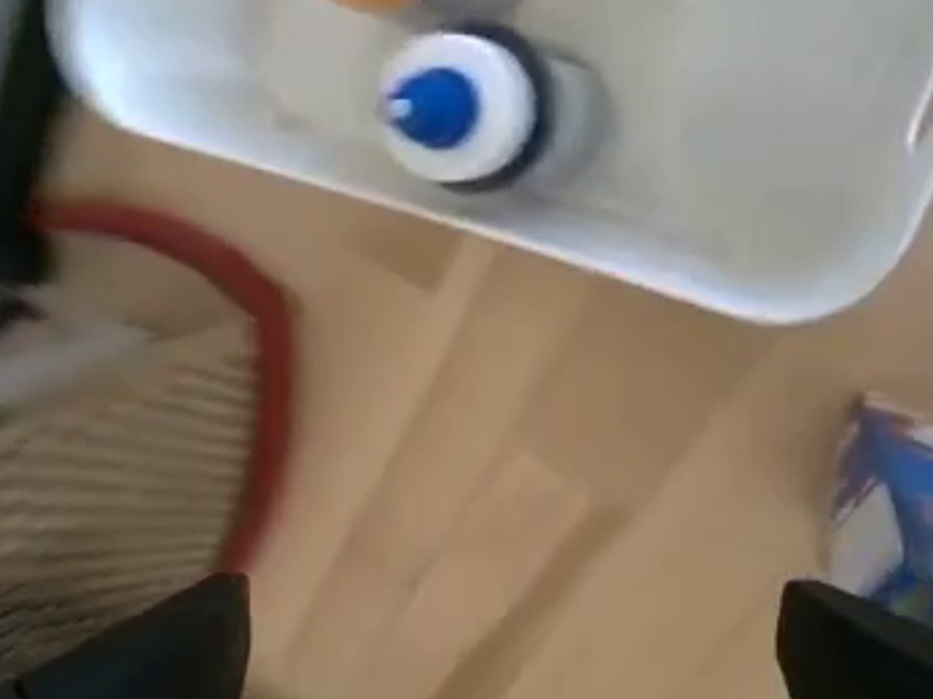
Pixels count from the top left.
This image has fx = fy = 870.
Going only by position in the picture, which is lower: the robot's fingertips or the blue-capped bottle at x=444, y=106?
the robot's fingertips
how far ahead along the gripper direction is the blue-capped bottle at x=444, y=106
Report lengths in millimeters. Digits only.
77
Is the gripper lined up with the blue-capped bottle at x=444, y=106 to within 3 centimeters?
no
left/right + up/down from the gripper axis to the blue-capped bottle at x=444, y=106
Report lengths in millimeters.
left 8, up 63
